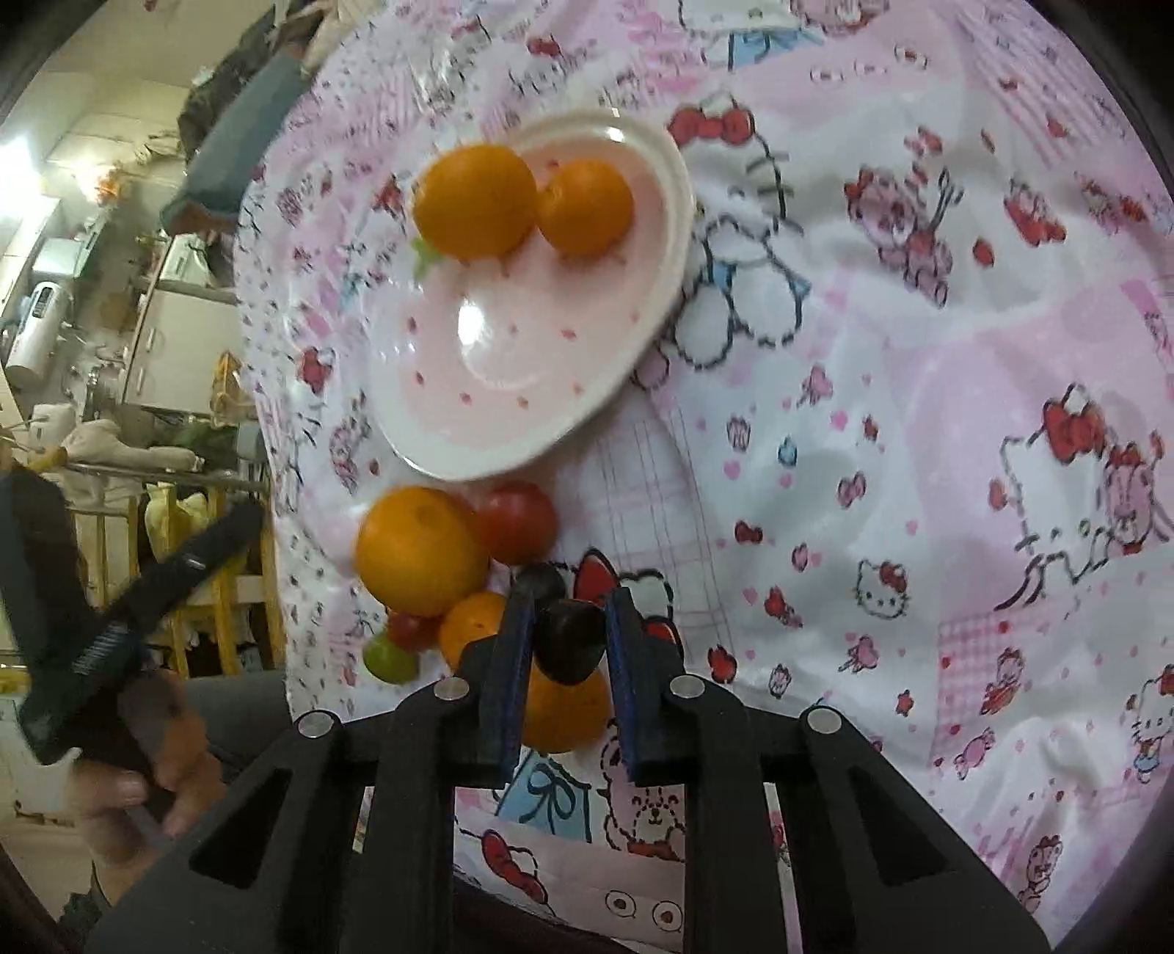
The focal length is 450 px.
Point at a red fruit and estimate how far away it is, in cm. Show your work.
Position in the image: (515, 518)
Edge pixels: (493, 491), (543, 557)
Size in pixels = sqrt((543 - 493)^2 + (557 - 491)^2) = 83 px
Physical size ≈ 3.3 cm
Distance = focal length * physical size / size in pixels = 450 * 3.3 / 83 = 17.9 cm
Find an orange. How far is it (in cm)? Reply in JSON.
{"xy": [475, 207], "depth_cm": 18.3}
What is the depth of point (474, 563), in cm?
19.5
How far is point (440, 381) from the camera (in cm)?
23.3
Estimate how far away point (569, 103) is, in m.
0.192
